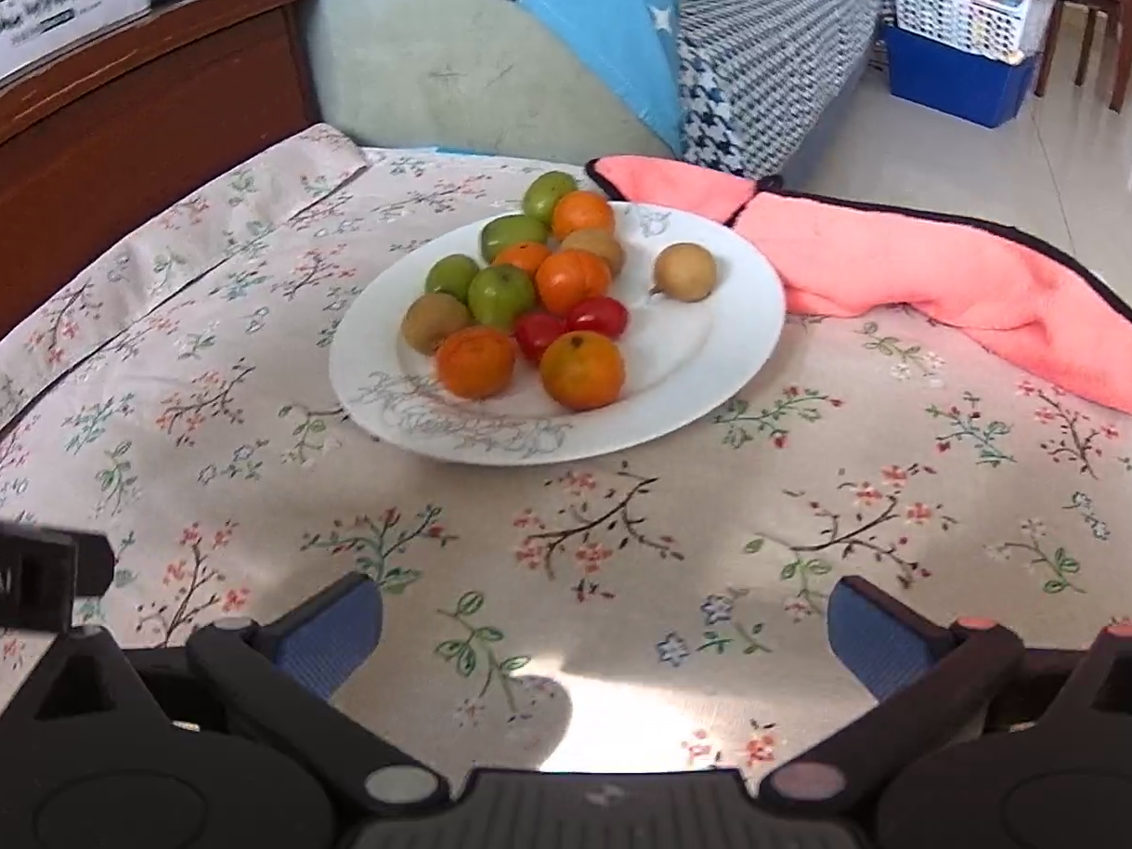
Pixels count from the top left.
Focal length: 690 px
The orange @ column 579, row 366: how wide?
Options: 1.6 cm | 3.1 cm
3.1 cm
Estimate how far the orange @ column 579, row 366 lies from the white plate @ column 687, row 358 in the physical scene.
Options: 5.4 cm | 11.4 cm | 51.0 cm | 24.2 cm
5.4 cm
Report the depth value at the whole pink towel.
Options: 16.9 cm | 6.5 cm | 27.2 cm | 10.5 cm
27.2 cm
